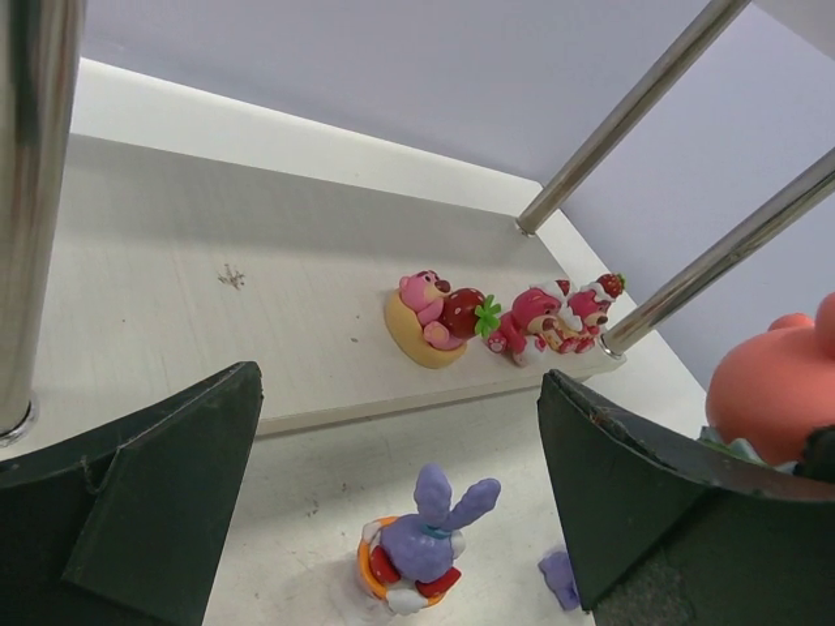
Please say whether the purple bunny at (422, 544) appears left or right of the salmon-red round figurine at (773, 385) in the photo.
left

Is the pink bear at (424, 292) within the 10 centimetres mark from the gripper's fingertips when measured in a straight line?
no

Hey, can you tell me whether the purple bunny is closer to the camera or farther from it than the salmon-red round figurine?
farther

